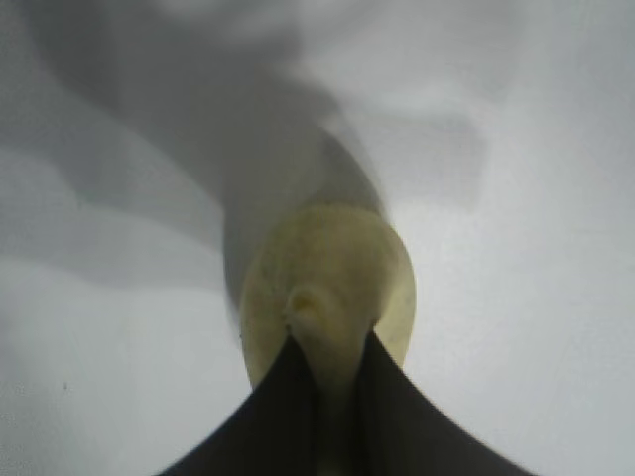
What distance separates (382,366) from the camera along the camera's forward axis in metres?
0.09

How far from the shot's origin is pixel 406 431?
73 mm

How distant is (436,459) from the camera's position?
0.07 meters

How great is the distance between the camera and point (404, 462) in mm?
65

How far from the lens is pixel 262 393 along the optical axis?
0.09 m
